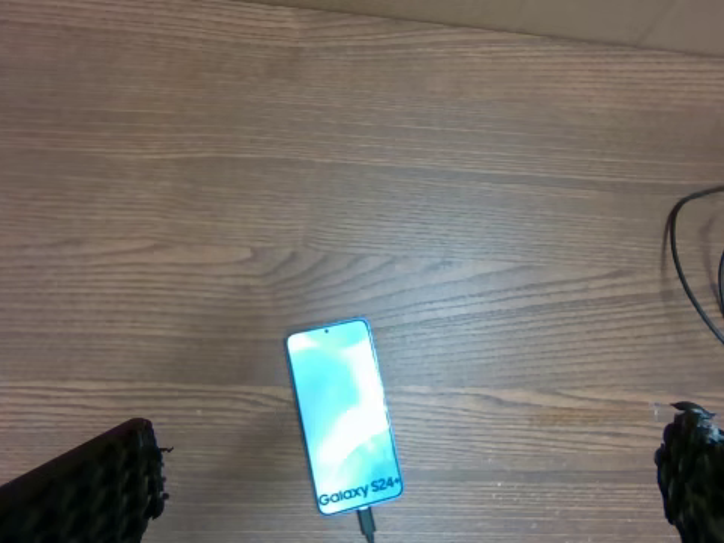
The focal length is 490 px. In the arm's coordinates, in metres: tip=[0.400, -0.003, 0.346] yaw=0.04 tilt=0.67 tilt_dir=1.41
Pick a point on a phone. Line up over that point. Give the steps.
Phone: at (332, 362)
Where the gripper would land: (333, 385)
Offset right in the image ≈ -0.001 m
Offset up in the image ≈ 0.020 m
Image right, in the arm's axes = (cos(yaw), sin(yaw)) = (cos(0.04), sin(0.04)) = (0.999, 0.040)
Image up, in the arm's axes = (-sin(yaw), cos(yaw)) = (-0.040, 0.999)
Move = offset right × image right + offset up × image up = -0.001 × (0.999, 0.040) + 0.020 × (-0.040, 0.999) = (-0.002, 0.020) m
Target = tip + move = (0.400, -0.003) + (-0.002, 0.020) = (0.398, 0.017) m
Distance to move = √((-0.002)² + 0.020²) = 0.02010 m
Lined up already (within 0.02 m)? 0.02010 ≥ 0.02, so no
